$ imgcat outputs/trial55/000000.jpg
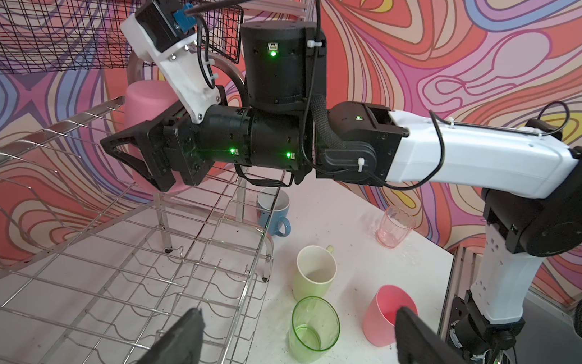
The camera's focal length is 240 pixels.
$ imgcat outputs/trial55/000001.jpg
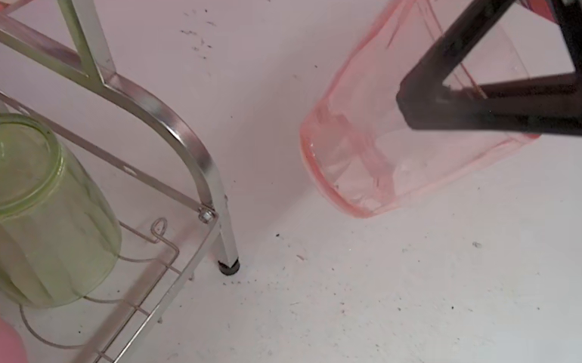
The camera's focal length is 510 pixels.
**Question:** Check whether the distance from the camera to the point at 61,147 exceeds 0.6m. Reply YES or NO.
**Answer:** NO.

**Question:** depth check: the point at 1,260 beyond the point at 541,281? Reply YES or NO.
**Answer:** NO.

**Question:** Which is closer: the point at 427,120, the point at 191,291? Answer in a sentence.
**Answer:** The point at 427,120 is closer to the camera.

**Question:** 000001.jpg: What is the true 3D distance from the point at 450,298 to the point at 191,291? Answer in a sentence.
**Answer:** That's roughly 0.206m.

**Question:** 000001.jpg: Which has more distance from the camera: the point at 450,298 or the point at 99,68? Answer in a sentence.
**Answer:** That's the point at 450,298.

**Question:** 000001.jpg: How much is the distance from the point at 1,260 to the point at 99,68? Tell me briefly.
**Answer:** About 0.114m, straight-line.

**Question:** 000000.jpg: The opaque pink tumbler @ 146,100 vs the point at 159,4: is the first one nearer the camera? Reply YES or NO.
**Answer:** NO.

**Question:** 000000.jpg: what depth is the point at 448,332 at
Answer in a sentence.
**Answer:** It's roughly 0.514m from the lens.

